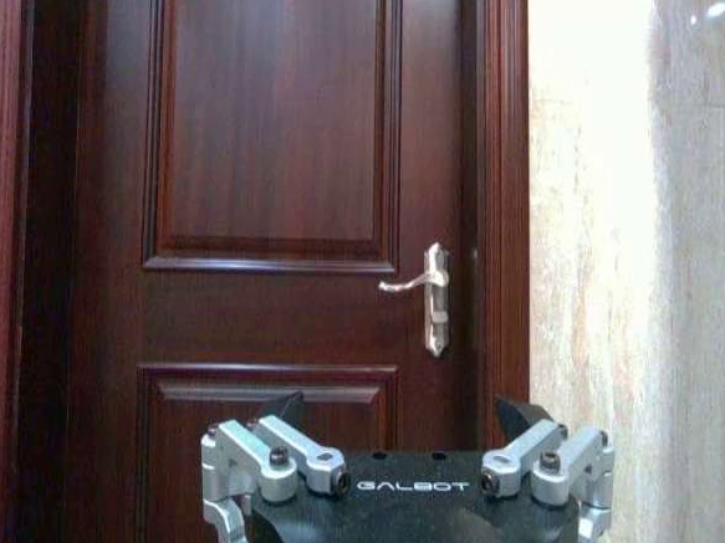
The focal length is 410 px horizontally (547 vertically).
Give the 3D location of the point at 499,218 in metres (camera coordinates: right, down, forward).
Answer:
(0.208, -0.061, 0.604)

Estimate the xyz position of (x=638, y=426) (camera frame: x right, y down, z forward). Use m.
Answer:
(0.427, 0.180, 0.603)

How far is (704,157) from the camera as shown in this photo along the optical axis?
620 millimetres

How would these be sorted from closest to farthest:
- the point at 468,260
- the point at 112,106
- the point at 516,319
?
1. the point at 516,319
2. the point at 468,260
3. the point at 112,106

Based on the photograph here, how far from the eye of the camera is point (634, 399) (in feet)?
1.99

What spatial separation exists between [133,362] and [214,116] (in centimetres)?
35.0

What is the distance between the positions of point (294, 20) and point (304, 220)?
0.907 ft

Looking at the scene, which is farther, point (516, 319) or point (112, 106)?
point (112, 106)

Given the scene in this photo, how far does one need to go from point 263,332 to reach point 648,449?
636mm

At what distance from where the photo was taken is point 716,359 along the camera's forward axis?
0.61 metres

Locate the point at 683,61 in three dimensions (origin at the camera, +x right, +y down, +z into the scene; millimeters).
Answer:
(520, -256, 629)

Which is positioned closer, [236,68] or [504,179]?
[504,179]

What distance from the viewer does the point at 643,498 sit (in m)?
0.60

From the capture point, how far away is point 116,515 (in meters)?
0.70

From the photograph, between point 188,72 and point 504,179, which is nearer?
point 504,179

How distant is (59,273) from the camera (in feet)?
2.25

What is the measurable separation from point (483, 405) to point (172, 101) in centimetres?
65.7

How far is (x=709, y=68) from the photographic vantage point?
0.63m

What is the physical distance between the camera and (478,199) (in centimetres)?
64.1

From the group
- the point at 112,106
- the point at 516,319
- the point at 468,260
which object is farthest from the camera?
the point at 112,106

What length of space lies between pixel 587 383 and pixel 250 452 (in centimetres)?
60.9

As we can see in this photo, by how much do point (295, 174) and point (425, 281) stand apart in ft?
0.89

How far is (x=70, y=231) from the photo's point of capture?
710mm
